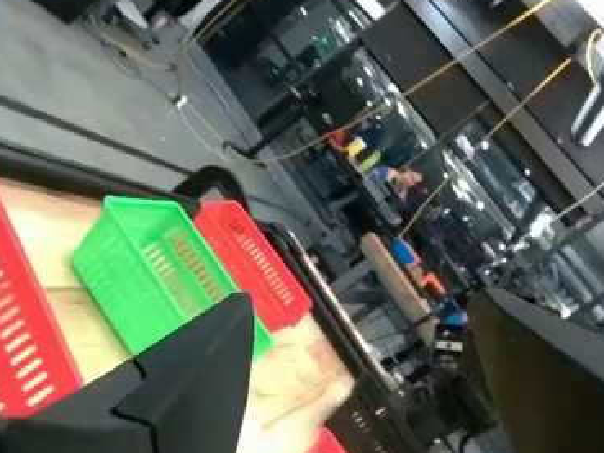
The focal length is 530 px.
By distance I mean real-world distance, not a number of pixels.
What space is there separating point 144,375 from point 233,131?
17.523 ft

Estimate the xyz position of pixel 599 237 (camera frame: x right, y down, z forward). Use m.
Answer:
(2.668, 0.103, 4.658)

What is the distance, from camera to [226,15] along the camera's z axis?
526.3 cm

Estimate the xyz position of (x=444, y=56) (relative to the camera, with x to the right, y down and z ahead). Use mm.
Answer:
(1336, -1597, 4920)

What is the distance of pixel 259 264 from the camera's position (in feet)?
2.049

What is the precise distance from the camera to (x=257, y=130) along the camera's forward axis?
17.227ft

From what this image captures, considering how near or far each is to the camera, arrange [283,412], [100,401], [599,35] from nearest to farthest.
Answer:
1. [100,401]
2. [283,412]
3. [599,35]

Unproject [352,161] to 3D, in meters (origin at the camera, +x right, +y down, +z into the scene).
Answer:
(0.431, -0.554, 4.481)

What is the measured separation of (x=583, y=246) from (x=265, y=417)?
16.070 feet

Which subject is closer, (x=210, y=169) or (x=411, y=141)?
(x=210, y=169)

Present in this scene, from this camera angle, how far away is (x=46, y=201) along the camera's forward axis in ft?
1.355

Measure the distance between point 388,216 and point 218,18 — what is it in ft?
8.785

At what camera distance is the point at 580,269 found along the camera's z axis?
4.630m

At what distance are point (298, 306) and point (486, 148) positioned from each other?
461.7 cm

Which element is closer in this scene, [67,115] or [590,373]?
[590,373]

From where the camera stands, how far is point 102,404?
62 mm

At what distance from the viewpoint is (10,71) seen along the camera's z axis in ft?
8.039

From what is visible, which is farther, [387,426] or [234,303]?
[387,426]

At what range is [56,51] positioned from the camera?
9.962 feet

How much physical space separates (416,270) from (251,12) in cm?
384.8

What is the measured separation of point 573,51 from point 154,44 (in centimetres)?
379.4

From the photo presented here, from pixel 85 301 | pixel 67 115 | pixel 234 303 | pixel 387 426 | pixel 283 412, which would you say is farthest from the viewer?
pixel 67 115

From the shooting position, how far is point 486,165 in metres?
4.821
